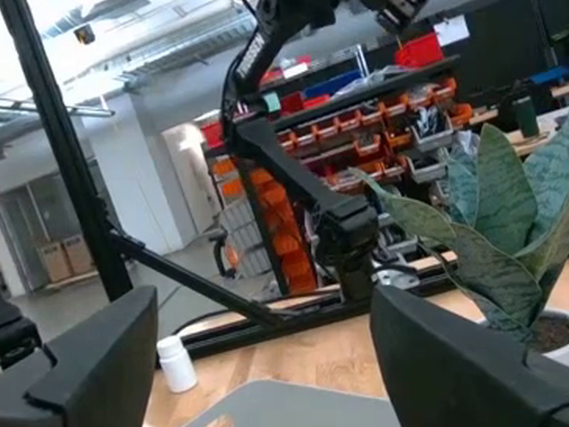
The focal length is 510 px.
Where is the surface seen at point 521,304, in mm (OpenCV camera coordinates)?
(178, 69, 408)

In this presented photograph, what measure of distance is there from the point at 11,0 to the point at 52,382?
0.877 meters

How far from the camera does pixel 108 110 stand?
5.198 meters

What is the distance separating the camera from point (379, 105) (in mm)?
2731

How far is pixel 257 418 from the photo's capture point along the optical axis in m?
0.457

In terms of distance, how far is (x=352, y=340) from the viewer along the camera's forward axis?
28.06 inches

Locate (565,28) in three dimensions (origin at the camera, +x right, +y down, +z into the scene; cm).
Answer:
(238.1, -158.6, 467.9)

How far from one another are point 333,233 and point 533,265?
381mm

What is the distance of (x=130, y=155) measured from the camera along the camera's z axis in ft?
17.214

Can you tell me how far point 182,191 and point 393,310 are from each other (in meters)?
5.383

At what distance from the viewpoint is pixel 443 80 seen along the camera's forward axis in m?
2.571

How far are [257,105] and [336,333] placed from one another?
0.405 m

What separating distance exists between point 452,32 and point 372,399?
4842mm

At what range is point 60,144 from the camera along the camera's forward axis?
782 millimetres

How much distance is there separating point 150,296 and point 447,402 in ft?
0.180

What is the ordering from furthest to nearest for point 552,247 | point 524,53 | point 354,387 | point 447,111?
point 524,53 → point 447,111 → point 354,387 → point 552,247

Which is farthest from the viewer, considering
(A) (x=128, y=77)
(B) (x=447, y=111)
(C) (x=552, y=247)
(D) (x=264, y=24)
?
(A) (x=128, y=77)

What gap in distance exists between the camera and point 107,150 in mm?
5236

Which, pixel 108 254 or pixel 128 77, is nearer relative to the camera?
pixel 108 254

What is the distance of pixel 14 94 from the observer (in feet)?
15.591

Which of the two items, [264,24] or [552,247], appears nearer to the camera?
[552,247]

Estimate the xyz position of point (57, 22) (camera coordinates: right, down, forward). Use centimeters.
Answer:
(-179.5, -151.2, 375.5)

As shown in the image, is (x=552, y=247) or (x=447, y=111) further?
(x=447, y=111)
